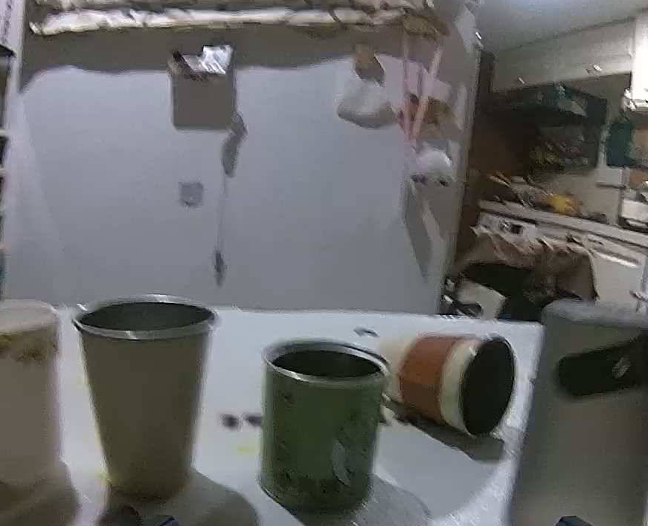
So how far away from us is pixel 216,350 in this picture (m)?
0.57
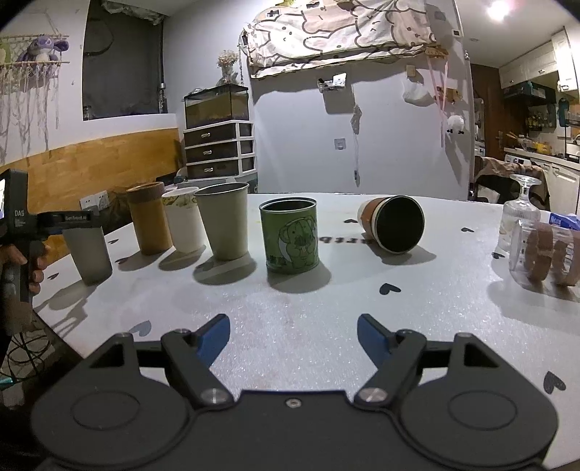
So how far away from us is pixel 119,117 in this picture (m)?
1.06
